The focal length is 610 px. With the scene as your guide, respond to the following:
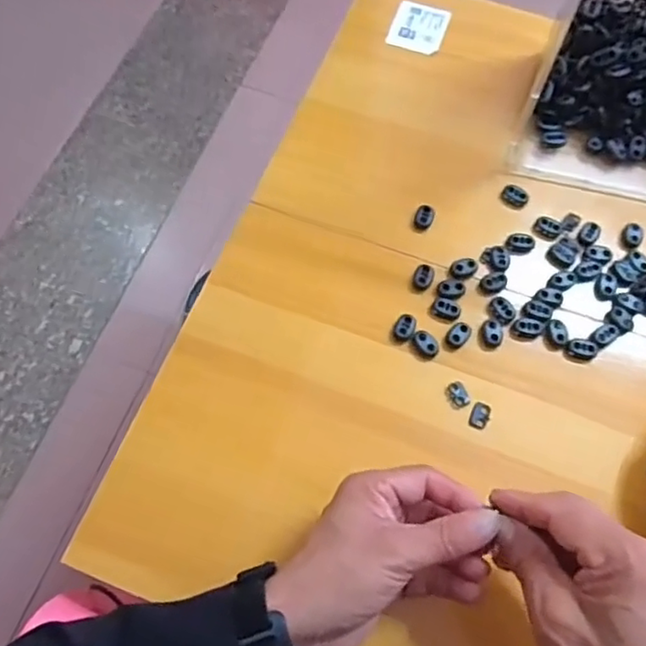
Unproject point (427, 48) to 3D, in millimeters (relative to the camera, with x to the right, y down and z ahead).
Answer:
(97, -257, 573)

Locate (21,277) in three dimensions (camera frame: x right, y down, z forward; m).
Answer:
(-0.512, -0.078, 1.024)

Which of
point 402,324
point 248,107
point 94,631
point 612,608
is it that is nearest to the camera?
point 612,608

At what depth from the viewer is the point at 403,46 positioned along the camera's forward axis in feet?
1.86

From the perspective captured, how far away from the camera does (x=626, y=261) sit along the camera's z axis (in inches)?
18.86

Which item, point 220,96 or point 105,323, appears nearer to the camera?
point 105,323

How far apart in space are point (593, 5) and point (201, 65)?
36.17 inches

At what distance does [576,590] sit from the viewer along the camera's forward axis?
0.30 m

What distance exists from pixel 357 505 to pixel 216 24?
1.23 m

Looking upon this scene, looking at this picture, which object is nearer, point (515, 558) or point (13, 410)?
point (515, 558)

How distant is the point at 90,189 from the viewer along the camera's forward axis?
1.09 meters

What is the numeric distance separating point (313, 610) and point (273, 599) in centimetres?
2.2

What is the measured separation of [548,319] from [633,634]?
236mm

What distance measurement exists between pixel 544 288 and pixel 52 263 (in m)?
0.86

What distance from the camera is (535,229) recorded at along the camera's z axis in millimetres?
491

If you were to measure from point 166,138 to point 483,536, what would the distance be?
3.287ft

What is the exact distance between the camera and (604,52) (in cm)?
50.4

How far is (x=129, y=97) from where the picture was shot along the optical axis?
118.5 cm

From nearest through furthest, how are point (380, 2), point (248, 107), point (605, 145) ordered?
point (605, 145)
point (380, 2)
point (248, 107)

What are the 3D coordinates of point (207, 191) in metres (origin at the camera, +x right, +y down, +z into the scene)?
(-0.218, -0.247, 1.141)

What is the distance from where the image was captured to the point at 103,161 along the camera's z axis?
1102 millimetres

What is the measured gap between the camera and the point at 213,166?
1.15 metres

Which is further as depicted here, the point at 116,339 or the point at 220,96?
the point at 220,96
